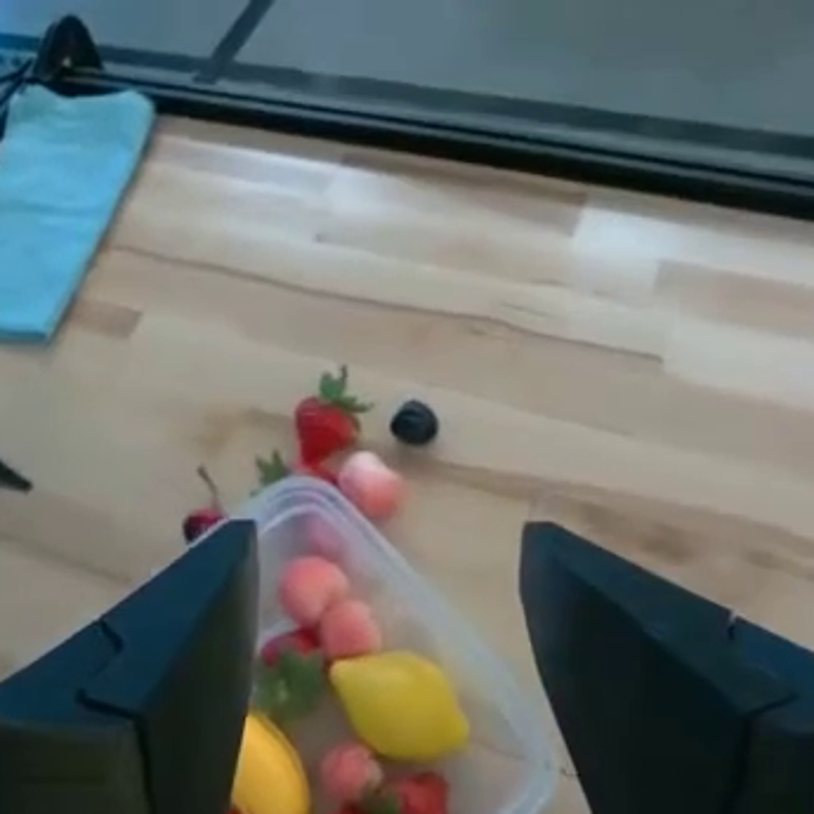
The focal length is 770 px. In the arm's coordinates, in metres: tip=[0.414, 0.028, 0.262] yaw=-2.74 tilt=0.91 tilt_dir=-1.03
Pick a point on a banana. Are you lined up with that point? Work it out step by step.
Banana: at (274, 803)
Spot straight below the gripper: (468, 775)
Offset right in the image: about -0.077 m
Offset up in the image: about -0.013 m
Image right, in the arm's axes = (cos(yaw), sin(yaw)) = (cos(-2.74), sin(-2.74)) = (-0.920, -0.391)
Image up, in the arm's axes = (-sin(yaw), cos(yaw)) = (0.391, -0.920)
Move = offset right * image right + offset up * image up = -0.077 * (-0.920, -0.391) + (-0.013) * (0.391, -0.920) = (0.066, 0.042) m
Goal = tip + move = (0.414, 0.028) + (0.066, 0.042) = (0.480, 0.070) m
Distance to move = sqrt(0.066^2 + 0.042^2) = 0.078 m
Lined up (within 0.02 m)? 0.078 >= 0.02, so no
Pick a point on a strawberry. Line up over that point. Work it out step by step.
Strawberry: at (326, 414)
Spot straight below the gripper: (468, 775)
Offset right in the image: about -0.060 m
Offset up in the image: about 0.175 m
Image right, in the arm's axes = (cos(yaw), sin(yaw)) = (cos(-2.74), sin(-2.74)) = (-0.920, -0.391)
Image up, in the arm's axes = (-sin(yaw), cos(yaw)) = (0.391, -0.920)
Move = offset right * image right + offset up * image up = -0.060 * (-0.920, -0.391) + 0.175 * (0.391, -0.920) = (0.124, -0.138) m
Goal = tip + move = (0.414, 0.028) + (0.124, -0.138) = (0.538, -0.110) m
Distance to move = sqrt(0.124^2 + (-0.138)^2) = 0.186 m
Already lined up (within 0.02 m)? 0.186 >= 0.02, so no
